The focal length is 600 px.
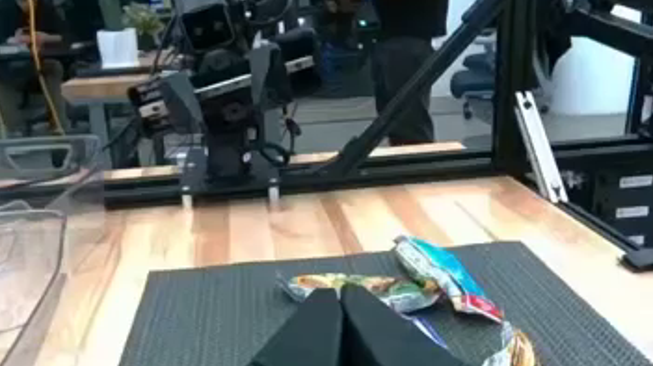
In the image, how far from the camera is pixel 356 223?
2.165 feet

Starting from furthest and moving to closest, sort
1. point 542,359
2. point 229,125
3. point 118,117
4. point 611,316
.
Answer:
1. point 118,117
2. point 229,125
3. point 611,316
4. point 542,359

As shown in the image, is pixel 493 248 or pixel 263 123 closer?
pixel 493 248

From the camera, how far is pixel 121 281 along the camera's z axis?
54.7 centimetres

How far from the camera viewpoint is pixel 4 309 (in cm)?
46.4

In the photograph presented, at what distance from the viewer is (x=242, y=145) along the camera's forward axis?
0.741m

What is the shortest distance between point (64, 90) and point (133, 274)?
1.476 metres

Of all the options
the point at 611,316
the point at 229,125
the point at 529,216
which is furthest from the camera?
the point at 229,125

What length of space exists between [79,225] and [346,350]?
2.187 ft

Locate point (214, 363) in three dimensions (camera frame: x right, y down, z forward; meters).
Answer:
(-0.080, 0.128, 0.417)

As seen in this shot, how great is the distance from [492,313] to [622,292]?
0.391 ft

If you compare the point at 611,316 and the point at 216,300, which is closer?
the point at 611,316

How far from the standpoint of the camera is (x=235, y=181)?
29.39 inches

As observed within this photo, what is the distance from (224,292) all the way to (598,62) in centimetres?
368.1

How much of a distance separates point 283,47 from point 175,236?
0.233 meters

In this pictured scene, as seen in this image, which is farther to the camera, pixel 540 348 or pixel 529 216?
pixel 529 216

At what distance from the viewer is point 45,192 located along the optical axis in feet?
2.427

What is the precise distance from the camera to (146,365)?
416 millimetres

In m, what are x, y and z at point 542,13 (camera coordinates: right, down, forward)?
(0.275, -0.216, 0.801)

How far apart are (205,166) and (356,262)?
0.307 metres

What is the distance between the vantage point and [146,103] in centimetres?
58.4

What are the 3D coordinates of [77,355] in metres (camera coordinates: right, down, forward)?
(-0.185, 0.128, 0.429)

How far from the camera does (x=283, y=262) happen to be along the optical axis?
0.571 meters
